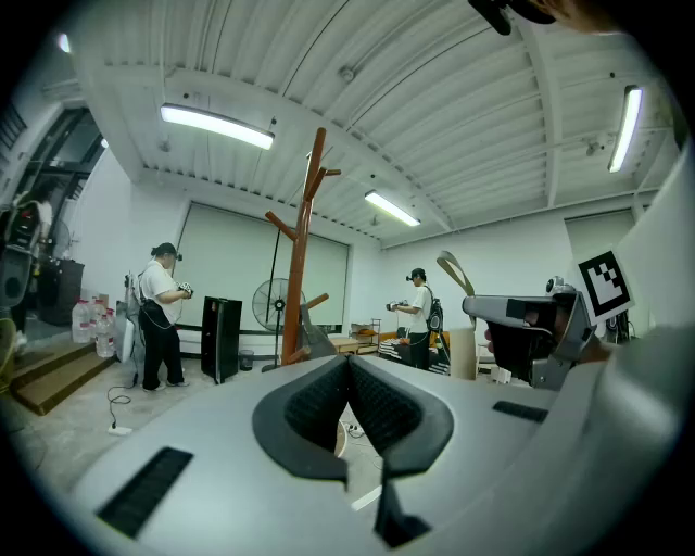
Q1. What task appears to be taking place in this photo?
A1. People wearing head-mounted gear appear to be operating or testing hand-held devices, possibly to record manipulation data.

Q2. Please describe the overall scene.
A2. The photo shows a wide, fisheye view of a white-walled room with a ribbed ceiling and long bright lights. A grey and black gripper fills the foreground, with a brown wooden stand resembling a coat rack rising behind it. Two people in light tops and dark caps or headgear stand in the background holding devices, near a fan and various other items.

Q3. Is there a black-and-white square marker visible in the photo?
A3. Yes, a black-and-white square marker is visible on the right side.

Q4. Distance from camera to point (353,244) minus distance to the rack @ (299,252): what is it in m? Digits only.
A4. 4.01

